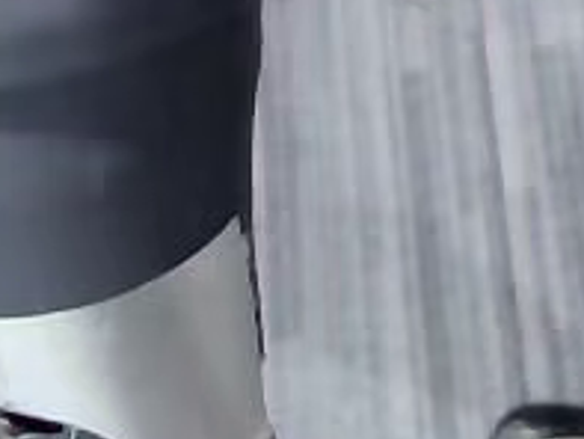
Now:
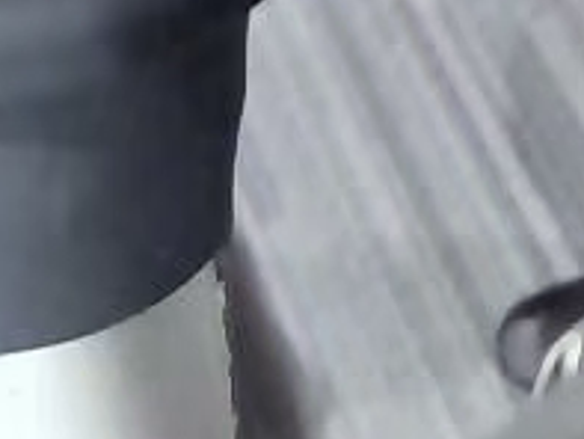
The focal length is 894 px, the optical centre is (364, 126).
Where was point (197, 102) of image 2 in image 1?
on the gripper
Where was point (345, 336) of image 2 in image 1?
out of view
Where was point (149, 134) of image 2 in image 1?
on the gripper
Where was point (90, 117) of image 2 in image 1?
on the gripper
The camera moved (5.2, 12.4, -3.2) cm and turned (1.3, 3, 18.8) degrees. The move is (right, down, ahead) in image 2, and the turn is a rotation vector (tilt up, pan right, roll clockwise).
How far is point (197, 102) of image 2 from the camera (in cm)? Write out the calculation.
Match in image 1: it moves with the camera, so can't triangulate
Depth ≈ 6.2 cm
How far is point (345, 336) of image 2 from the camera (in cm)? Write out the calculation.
Match in image 1: out of view, so can't triangulate
Depth ≈ 69.4 cm
